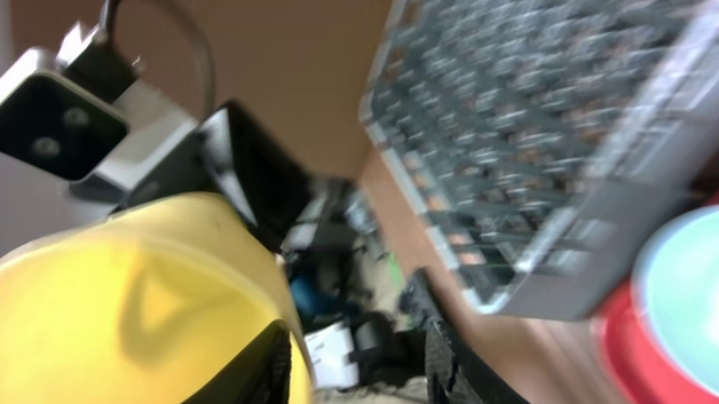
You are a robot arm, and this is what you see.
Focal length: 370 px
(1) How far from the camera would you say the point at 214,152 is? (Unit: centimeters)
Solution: Around 16.4 cm
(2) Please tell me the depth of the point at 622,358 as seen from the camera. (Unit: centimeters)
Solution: Around 32.0 cm
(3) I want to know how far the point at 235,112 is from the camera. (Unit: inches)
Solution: Around 6.9 in
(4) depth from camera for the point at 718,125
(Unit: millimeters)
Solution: Around 245 mm
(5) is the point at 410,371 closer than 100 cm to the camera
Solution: Yes
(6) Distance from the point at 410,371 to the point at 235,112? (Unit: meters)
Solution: Around 0.399 m
